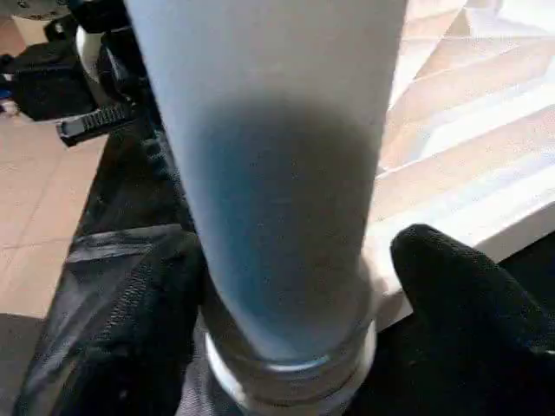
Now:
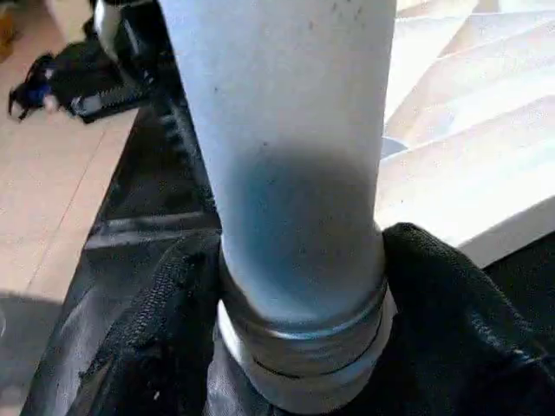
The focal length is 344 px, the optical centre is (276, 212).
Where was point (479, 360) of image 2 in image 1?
on the gripper
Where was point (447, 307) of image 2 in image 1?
on the gripper
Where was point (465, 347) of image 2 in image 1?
on the gripper
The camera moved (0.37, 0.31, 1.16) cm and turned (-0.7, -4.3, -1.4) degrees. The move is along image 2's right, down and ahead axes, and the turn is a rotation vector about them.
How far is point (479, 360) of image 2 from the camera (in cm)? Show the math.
Match in image 1: it moves with the camera, so can't triangulate
Depth: about 6.3 cm
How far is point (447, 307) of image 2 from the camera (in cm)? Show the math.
Match in image 1: it moves with the camera, so can't triangulate
Depth: about 7.1 cm
